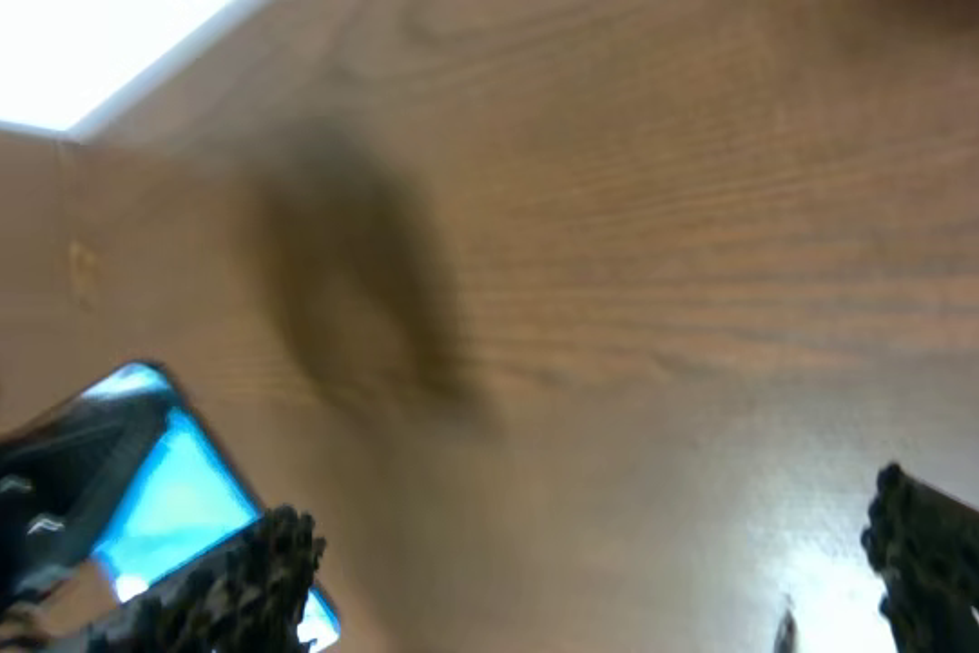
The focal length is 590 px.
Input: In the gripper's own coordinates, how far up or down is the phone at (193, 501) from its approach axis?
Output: Down: 4.6in
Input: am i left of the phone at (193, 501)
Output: No
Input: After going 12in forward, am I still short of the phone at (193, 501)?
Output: No
